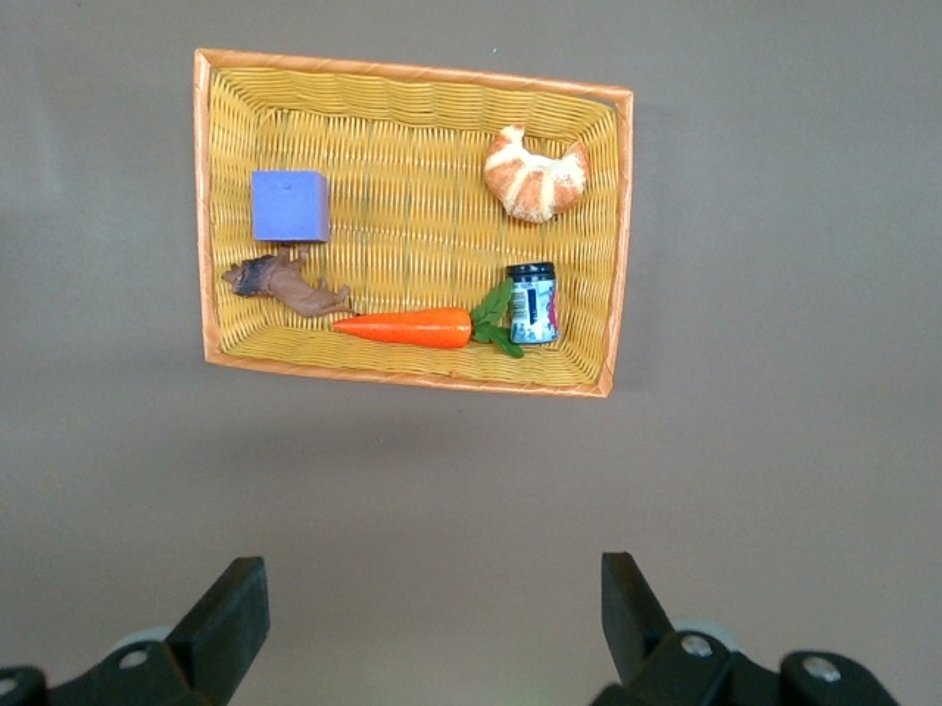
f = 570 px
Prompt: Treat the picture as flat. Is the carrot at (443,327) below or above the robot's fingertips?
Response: The carrot at (443,327) appears above the robot's fingertips in the picture.

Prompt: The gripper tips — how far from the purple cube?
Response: It measures 44 cm.

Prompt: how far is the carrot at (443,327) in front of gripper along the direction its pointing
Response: Around 41 cm to go.

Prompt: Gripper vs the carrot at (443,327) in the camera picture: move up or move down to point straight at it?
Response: Up.

